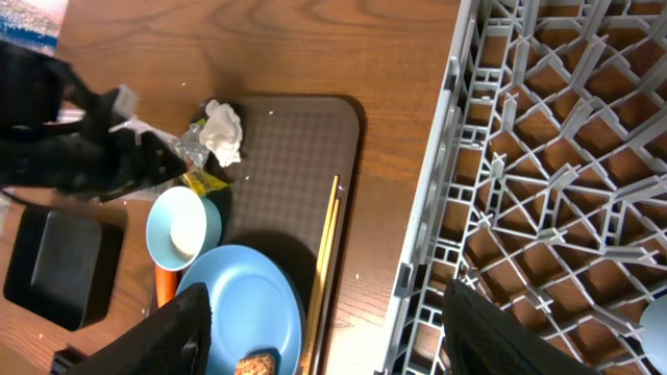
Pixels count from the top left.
Operator: Measure the sideways offset of the chopsticks @ [324, 250] from the jaws.
Robot: left: 9 mm
Operator: is the plate @ [235, 311] on the gripper's right side
Return a boolean.
Robot: false
Operator: Would the chopsticks @ [324, 250] remain out ahead of the end effector after it moves 550 mm forward? Return a boolean.
Robot: false
Operator: please estimate depth for the plate @ [235, 311]
Robot: 467 mm
